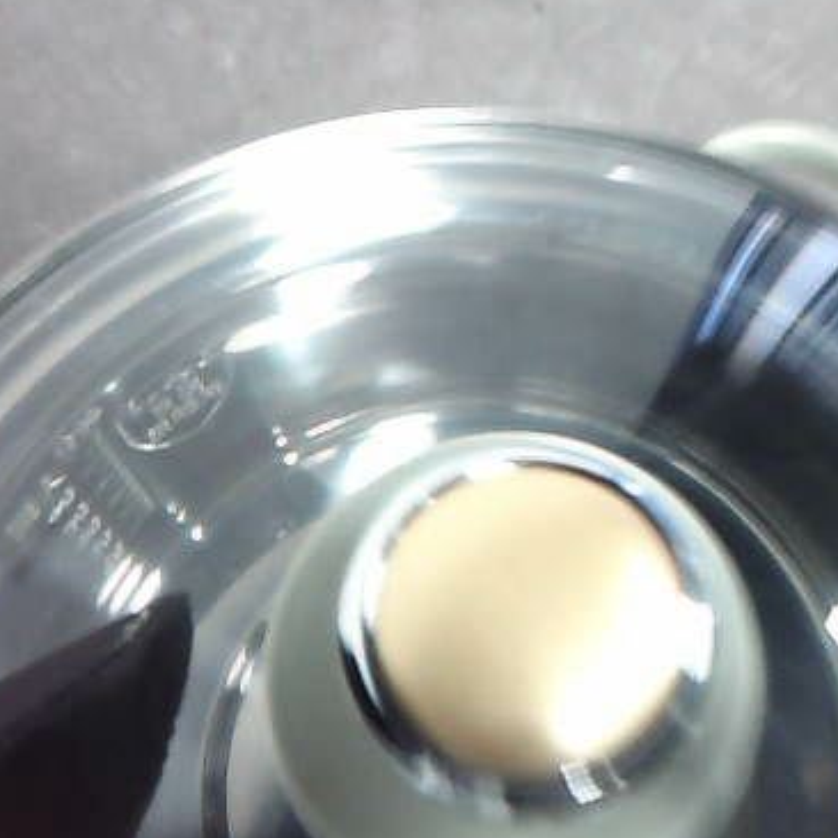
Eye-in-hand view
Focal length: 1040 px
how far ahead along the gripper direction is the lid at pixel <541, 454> 16 mm.
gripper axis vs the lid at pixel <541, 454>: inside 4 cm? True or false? True.
